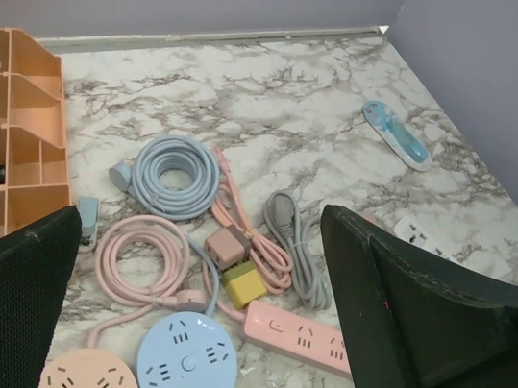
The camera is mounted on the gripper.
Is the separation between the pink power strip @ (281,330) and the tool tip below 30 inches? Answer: Yes.
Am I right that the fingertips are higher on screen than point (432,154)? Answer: No.
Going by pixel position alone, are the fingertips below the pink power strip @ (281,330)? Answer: No.
